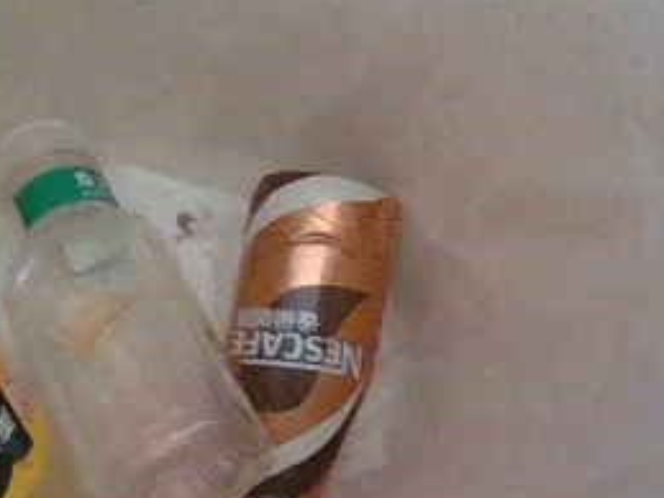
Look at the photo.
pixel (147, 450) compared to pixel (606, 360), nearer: pixel (606, 360)
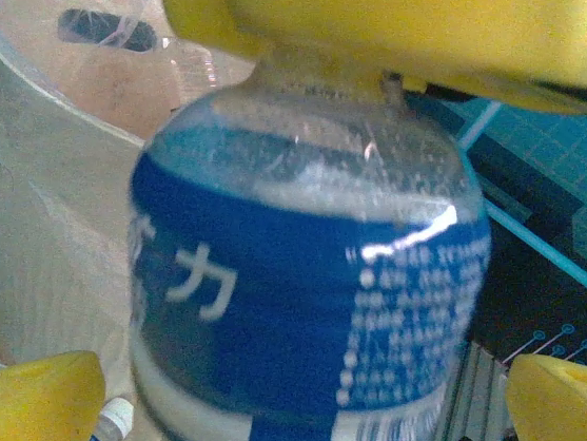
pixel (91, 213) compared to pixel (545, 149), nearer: pixel (91, 213)
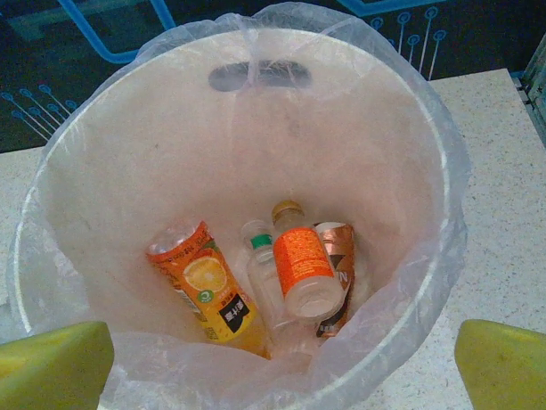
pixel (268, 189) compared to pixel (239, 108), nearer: pixel (239, 108)
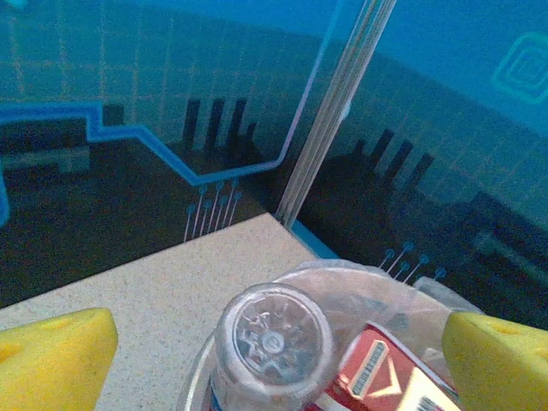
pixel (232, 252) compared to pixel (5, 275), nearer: pixel (5, 275)
